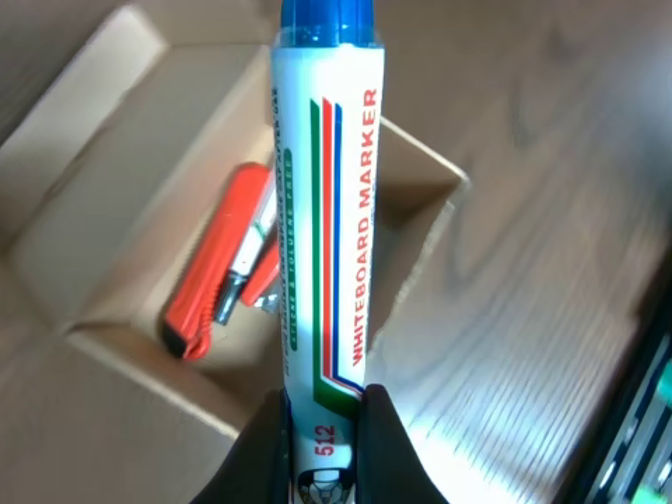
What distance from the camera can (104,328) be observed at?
271 millimetres

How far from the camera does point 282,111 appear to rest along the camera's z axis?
2.44 inches

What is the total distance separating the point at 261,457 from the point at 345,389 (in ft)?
0.06

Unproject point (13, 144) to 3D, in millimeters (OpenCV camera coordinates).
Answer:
(-234, -78, 315)

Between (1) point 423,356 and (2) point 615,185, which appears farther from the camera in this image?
(2) point 615,185

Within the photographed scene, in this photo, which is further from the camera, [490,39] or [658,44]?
[658,44]

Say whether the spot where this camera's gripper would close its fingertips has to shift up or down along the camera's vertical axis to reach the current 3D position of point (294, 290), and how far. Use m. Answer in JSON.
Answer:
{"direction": "up", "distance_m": 0.028}

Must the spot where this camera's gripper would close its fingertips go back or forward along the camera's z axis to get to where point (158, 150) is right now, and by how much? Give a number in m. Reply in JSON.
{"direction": "forward", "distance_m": 0.165}

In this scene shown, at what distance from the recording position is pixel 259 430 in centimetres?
7.2

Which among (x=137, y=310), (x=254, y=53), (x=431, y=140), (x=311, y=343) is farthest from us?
(x=431, y=140)

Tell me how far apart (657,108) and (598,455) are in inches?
12.10

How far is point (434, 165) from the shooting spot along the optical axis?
0.27m

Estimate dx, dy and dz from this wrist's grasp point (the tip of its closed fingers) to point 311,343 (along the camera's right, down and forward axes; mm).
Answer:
(2, -19, -20)

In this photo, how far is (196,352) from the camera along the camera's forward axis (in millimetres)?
309

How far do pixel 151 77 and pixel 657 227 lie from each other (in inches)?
17.11

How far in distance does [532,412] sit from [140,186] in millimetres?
328

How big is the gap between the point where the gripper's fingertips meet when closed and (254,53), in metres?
0.22

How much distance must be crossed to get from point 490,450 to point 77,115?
0.40m

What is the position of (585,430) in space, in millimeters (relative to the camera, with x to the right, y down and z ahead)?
(196, 141, 365)

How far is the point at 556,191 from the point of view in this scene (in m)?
0.39

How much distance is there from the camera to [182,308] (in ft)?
1.01

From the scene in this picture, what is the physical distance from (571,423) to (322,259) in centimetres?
37.4

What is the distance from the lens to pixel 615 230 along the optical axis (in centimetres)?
39.6

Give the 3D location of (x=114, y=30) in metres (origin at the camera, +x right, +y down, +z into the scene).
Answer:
(-0.164, -0.164, 0.325)

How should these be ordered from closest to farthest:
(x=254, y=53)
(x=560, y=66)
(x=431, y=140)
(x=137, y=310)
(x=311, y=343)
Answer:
(x=311, y=343) → (x=254, y=53) → (x=137, y=310) → (x=431, y=140) → (x=560, y=66)

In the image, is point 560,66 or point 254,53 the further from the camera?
point 560,66

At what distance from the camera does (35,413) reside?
29.6 centimetres
